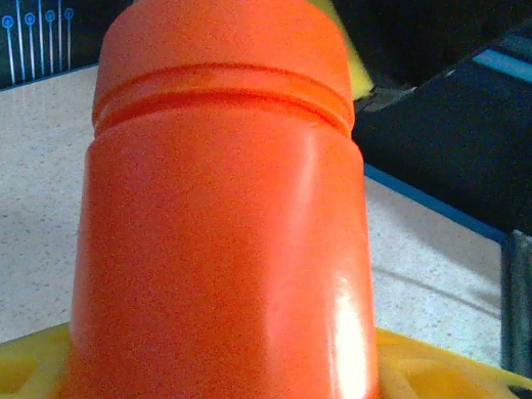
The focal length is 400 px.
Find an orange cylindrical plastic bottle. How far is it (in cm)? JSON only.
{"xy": [222, 323], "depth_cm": 5.0}
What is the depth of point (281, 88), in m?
0.057
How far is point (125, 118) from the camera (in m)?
0.062
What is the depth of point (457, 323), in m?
0.425
